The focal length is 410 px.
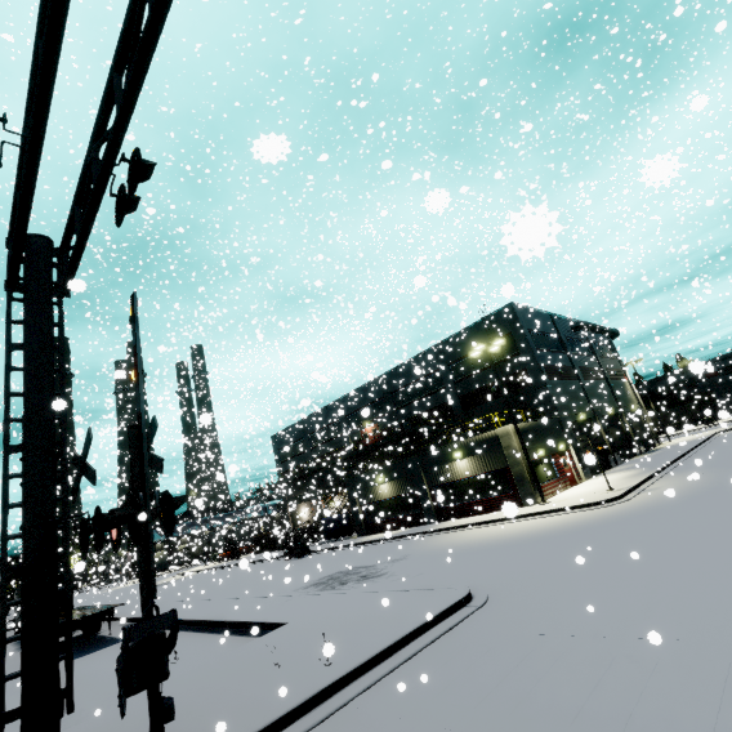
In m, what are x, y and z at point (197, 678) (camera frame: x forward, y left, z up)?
(9.85, 3.95, -7.34)

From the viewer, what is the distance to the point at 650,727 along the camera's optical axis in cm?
467

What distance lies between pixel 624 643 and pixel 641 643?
24 centimetres

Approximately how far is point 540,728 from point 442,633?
4162 millimetres

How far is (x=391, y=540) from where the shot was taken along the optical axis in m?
28.5

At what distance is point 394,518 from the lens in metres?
33.1

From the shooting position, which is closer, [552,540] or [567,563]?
[567,563]

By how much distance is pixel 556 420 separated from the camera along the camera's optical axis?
103ft

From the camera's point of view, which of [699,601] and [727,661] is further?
[699,601]

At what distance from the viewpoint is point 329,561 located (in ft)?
89.4

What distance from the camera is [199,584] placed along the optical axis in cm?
3608

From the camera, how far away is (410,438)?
4251 cm

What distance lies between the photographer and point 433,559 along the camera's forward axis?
58.6 ft

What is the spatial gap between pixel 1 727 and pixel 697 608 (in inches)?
421

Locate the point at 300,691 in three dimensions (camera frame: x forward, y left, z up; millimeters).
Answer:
(7508, 1162, -5822)

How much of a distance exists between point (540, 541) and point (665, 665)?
10459mm

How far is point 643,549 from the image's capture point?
11.2m

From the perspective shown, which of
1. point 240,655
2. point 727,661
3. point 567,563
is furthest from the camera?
point 567,563

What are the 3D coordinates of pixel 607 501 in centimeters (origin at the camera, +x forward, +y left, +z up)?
(1939, -1129, -635)

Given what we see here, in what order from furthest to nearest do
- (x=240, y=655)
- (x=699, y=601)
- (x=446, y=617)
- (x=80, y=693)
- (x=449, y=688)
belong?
(x=80, y=693) > (x=240, y=655) > (x=446, y=617) > (x=699, y=601) > (x=449, y=688)

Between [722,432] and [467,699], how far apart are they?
45817 mm

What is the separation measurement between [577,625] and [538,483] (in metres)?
17.6

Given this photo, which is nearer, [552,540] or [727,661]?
[727,661]
